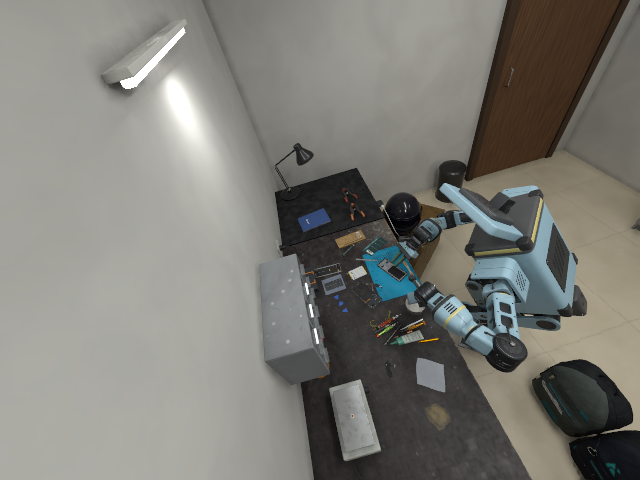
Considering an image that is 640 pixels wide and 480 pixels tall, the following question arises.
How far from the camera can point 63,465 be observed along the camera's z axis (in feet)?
0.792

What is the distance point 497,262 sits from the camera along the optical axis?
3.491 ft

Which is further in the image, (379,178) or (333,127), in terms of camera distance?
(379,178)

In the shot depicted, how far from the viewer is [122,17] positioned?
58.3 cm

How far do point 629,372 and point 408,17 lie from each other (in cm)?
266.7

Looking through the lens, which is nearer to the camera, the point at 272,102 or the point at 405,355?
the point at 405,355

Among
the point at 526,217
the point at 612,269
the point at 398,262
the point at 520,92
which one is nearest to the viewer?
the point at 526,217

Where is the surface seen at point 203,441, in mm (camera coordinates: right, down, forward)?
(-195, 337, 439)

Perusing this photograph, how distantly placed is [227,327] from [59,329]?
39.7 centimetres

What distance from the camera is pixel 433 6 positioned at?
5.898 ft

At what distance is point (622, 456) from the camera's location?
1134mm

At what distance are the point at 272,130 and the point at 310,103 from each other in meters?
0.374

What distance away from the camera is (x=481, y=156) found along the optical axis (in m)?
2.747

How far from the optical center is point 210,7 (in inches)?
62.29

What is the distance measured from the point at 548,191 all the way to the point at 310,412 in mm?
3021

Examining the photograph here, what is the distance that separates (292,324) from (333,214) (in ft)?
3.749

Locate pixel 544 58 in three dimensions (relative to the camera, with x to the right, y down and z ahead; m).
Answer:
(1.843, -1.490, 2.155)

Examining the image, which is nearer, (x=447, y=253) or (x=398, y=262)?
(x=398, y=262)

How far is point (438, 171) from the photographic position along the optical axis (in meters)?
2.833

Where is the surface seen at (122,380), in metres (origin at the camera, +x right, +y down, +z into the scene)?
(-0.245, 0.174, 0.325)

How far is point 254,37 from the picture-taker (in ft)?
5.655

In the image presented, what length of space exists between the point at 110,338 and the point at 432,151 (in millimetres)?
2878

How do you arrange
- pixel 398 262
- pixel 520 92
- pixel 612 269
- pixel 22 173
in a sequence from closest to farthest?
pixel 22 173, pixel 398 262, pixel 612 269, pixel 520 92
